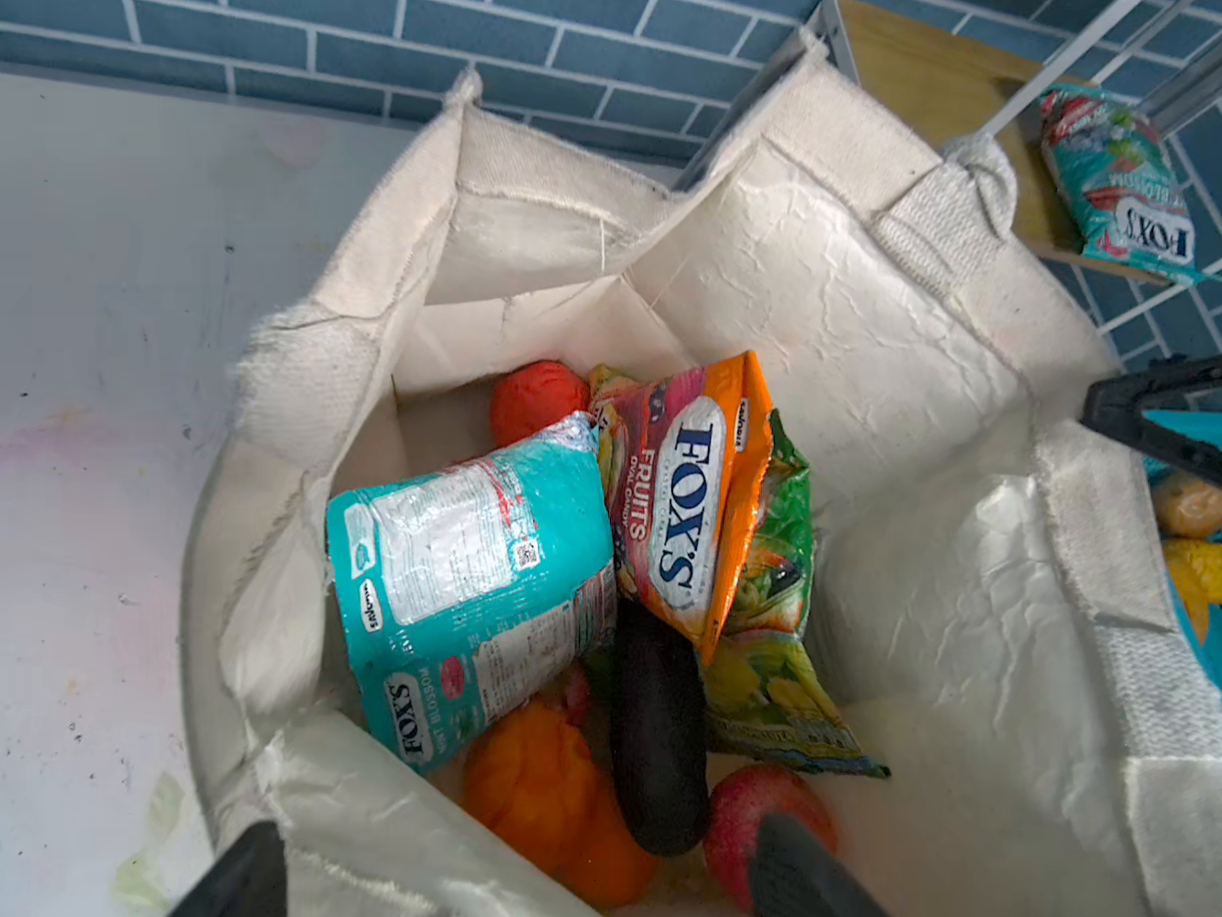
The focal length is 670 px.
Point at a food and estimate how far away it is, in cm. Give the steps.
Pixel: (1105, 156)
Edge pixels: (1078, 87), (1150, 272)
Apparent span = sqrt((1150 - 1078)**2 + (272 - 87)**2) = 199 px
Real span ~ 14.4 cm
Depth = focal length * real span / apparent span = 670 * 14.4 / 199 = 48.5 cm
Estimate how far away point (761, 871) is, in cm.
8.8
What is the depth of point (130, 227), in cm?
45.9
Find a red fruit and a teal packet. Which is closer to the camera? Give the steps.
Red fruit: pixel (539, 393), depth ~ 41.7 cm
Teal packet: pixel (466, 550), depth ~ 28.8 cm
Compare the depths: 28.8 < 41.7
Closer: teal packet
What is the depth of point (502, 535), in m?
0.30
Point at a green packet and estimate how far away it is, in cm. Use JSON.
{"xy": [773, 713], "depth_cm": 32.4}
